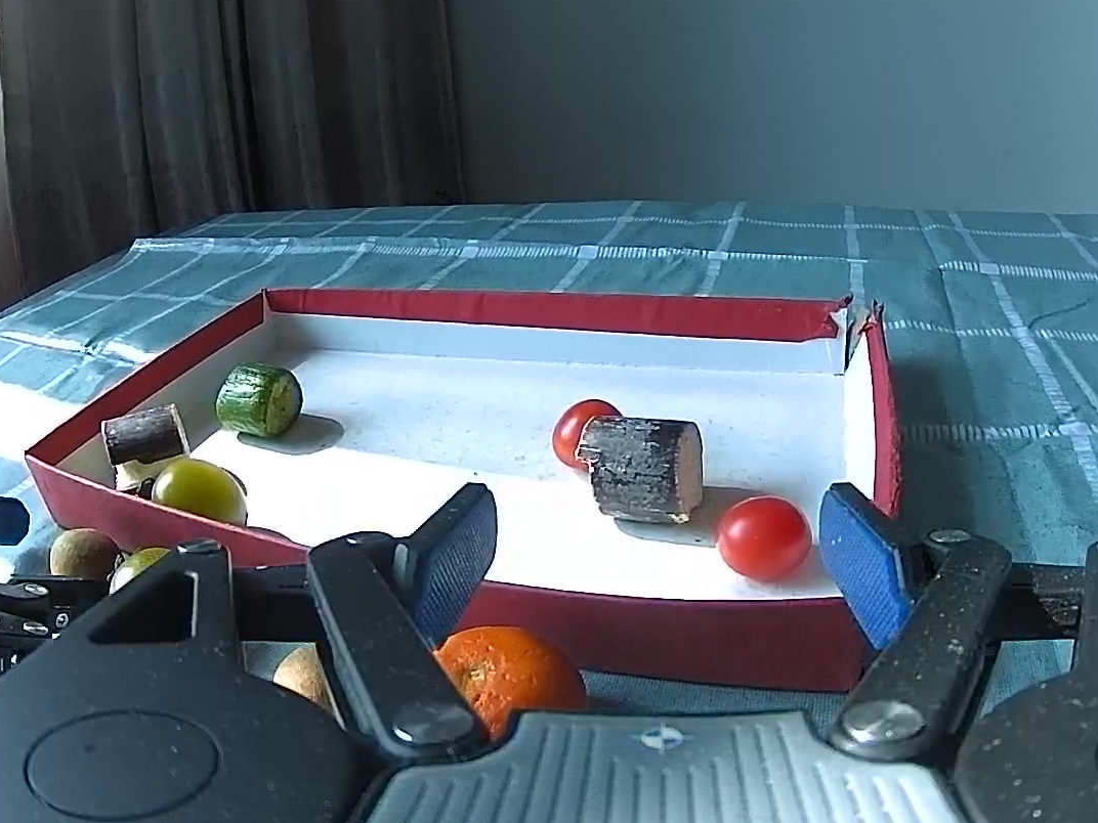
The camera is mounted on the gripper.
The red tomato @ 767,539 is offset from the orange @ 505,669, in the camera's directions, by 6.6 cm right, 1.4 cm up and 6.0 cm forward.
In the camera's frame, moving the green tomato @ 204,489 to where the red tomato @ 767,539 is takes 18.8 cm right, 0.6 cm down and 0.9 cm back.
